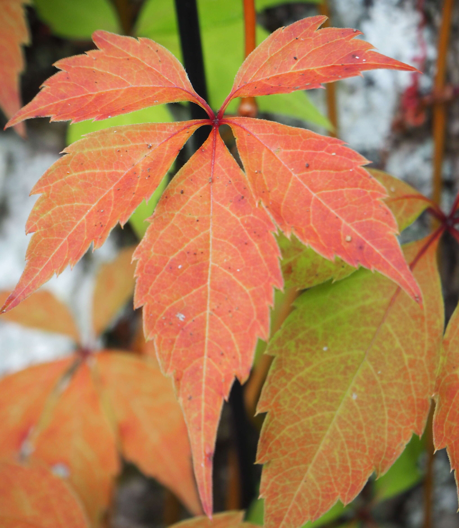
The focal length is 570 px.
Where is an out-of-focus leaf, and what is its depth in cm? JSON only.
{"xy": [149, 422], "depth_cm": 19.4}
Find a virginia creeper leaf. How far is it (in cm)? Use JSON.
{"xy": [205, 290], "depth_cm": 12.4}
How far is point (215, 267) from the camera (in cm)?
12.5
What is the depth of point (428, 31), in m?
0.21
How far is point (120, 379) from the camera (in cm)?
20.2
